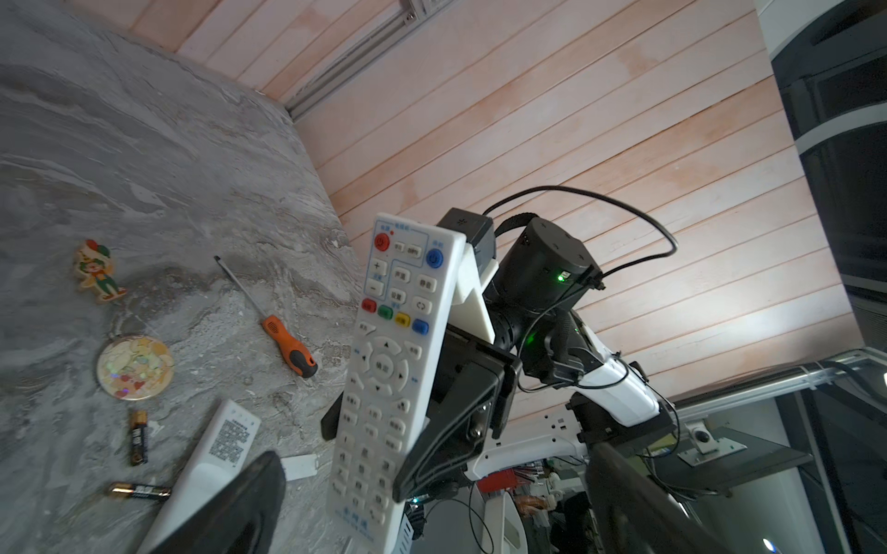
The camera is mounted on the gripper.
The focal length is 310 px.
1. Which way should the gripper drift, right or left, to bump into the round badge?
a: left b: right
a
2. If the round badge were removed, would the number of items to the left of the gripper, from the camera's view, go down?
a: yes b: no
a
